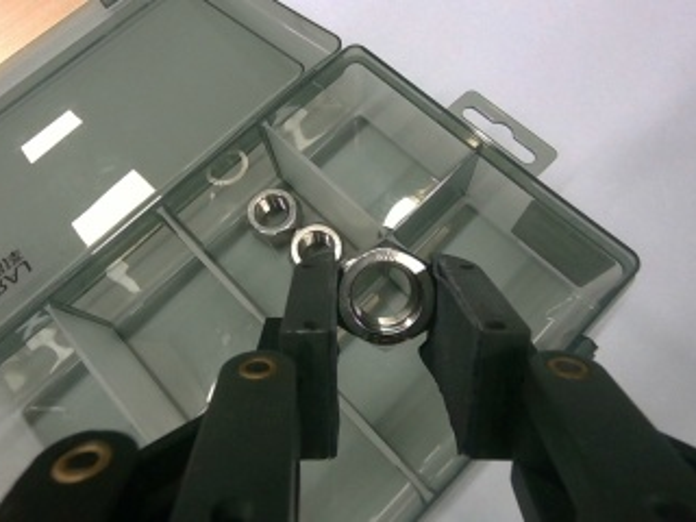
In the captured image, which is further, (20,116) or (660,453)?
(20,116)

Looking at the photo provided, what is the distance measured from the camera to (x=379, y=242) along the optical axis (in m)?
0.16

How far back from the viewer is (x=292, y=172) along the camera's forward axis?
0.19 m

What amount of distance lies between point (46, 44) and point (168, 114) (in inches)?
3.23

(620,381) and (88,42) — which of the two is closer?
(620,381)

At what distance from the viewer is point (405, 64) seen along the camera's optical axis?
22.7 cm

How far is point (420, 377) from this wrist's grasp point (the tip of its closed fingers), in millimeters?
77

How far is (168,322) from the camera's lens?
7.54 inches

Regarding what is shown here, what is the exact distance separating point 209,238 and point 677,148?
20.5 centimetres

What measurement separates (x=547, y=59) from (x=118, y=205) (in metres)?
0.21

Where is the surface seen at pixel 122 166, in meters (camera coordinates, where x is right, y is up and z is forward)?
(-0.103, 0.043, 0.214)

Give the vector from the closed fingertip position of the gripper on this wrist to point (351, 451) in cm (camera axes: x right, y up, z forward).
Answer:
(-0.8, -6.2, 5.8)

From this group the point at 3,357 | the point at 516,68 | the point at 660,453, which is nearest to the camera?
the point at 660,453

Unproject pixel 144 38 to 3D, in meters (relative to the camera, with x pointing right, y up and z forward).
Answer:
(-0.103, 0.113, 0.236)

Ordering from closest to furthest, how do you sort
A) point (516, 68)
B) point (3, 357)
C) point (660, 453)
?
point (660, 453) < point (3, 357) < point (516, 68)

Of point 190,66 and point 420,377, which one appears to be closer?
point 420,377

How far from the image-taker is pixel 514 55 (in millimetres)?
224

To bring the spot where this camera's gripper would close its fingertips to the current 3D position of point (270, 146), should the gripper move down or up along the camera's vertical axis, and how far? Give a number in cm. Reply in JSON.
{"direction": "up", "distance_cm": 5.1}

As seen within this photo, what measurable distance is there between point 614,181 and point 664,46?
0.08m

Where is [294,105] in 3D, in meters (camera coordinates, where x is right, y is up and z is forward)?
(-0.021, 0.061, 0.186)

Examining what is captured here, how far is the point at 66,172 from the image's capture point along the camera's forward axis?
0.21 meters

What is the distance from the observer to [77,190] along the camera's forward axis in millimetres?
212

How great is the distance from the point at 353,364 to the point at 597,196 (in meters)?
0.12

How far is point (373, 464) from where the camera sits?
0.17 metres

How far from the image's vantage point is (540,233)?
0.573 ft

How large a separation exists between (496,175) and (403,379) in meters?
0.08

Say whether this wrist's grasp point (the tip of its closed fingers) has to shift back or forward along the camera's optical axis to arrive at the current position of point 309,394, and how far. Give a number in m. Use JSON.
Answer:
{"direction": "back", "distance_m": 0.047}
